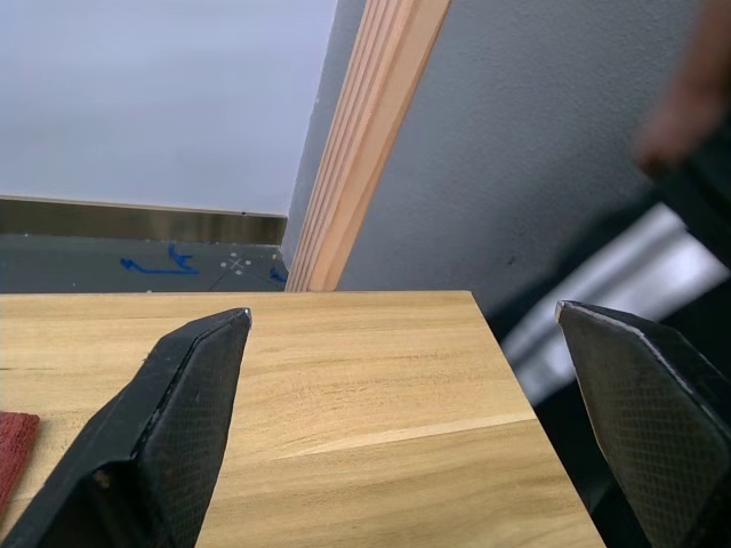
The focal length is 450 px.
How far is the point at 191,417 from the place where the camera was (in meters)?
0.070

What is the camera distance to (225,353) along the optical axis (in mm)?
86

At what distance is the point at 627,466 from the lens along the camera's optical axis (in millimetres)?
79

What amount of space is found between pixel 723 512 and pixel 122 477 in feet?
0.264

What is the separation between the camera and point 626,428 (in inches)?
3.11

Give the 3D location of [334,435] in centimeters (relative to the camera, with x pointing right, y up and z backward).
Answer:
(-1.8, -9.3, -25.0)

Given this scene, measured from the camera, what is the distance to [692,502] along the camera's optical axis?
6.4 centimetres

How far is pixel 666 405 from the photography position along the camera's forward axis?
69 mm

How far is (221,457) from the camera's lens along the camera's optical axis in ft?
0.273

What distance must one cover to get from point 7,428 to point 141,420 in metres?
0.219

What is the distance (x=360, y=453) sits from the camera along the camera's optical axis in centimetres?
24.6

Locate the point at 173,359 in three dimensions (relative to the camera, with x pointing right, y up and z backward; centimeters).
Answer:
(-3.1, -1.4, -7.3)

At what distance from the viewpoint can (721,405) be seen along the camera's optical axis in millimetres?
63

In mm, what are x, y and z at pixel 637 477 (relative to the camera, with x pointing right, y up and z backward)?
(47, -36, -76)
